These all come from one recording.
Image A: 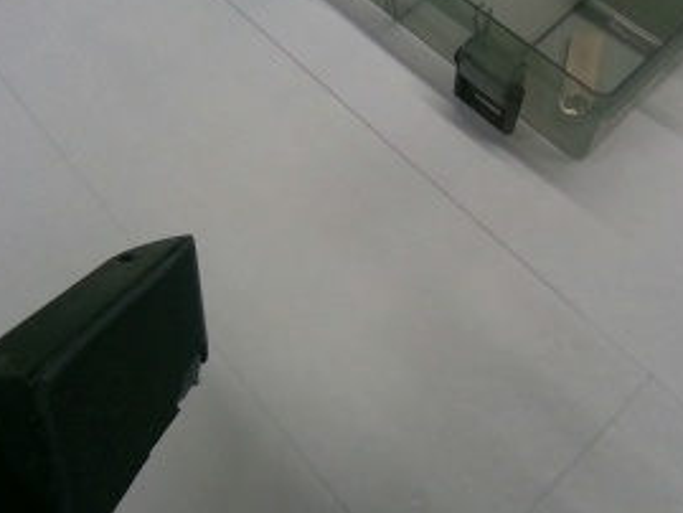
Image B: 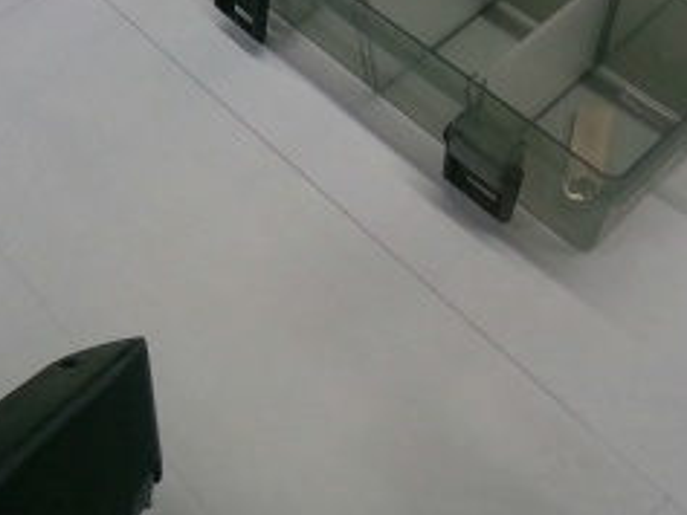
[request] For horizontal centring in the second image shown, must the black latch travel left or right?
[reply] left
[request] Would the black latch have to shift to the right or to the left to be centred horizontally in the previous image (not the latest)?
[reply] left
